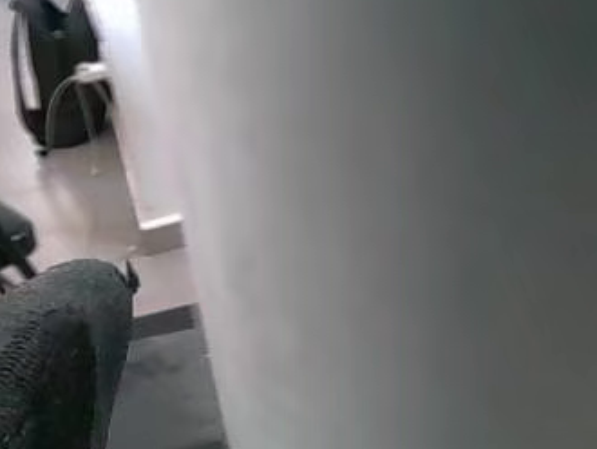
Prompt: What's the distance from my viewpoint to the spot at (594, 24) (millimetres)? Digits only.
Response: 62

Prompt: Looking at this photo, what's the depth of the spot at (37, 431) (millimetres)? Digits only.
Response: 69

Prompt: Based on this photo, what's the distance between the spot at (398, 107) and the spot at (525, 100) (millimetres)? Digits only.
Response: 11

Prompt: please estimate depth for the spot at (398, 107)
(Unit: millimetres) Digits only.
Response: 68

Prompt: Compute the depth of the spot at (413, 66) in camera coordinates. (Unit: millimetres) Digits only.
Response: 66

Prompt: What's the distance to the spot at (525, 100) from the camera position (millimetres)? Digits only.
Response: 65

